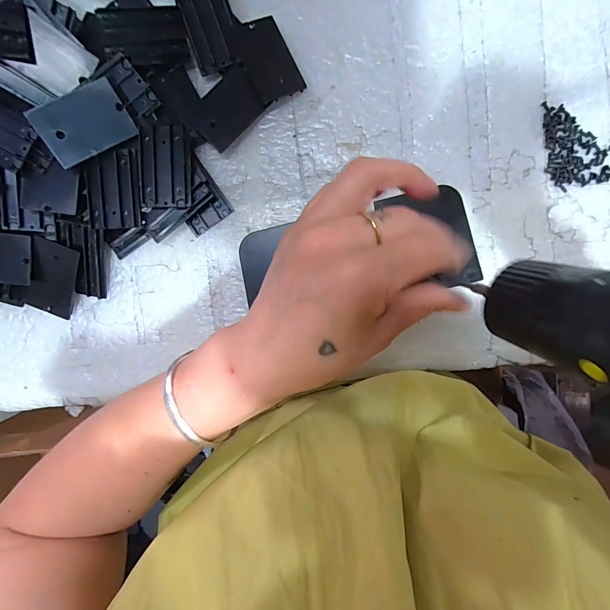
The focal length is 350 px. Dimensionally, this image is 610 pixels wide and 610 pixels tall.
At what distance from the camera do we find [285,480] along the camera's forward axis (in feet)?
0.53

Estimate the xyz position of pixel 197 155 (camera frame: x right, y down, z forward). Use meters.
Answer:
(-0.080, -0.112, 0.259)

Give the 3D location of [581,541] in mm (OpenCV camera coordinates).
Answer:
(103, 88, 128)

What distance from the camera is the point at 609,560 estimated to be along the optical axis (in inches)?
4.80

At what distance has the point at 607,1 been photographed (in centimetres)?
24.6

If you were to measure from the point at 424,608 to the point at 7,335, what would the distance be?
1.058 ft

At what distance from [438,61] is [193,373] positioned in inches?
10.81

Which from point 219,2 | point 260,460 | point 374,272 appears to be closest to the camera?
point 374,272

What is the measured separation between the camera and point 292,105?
0.26 metres

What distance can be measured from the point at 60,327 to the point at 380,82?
305mm

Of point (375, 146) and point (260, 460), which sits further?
point (375, 146)

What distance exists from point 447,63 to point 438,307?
0.20 m

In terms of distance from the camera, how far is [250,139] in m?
0.26

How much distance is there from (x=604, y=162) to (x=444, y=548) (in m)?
0.28

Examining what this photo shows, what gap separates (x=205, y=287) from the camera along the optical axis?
26.8 centimetres

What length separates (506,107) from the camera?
25.3 cm

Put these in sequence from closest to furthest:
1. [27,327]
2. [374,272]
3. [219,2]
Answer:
[374,272], [219,2], [27,327]

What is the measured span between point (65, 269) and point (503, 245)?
32.8 cm

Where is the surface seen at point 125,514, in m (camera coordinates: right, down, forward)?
(-0.109, 0.127, 0.209)

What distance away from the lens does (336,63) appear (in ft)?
0.83

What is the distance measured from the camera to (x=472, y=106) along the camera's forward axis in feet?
0.83

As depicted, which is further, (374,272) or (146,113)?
(146,113)
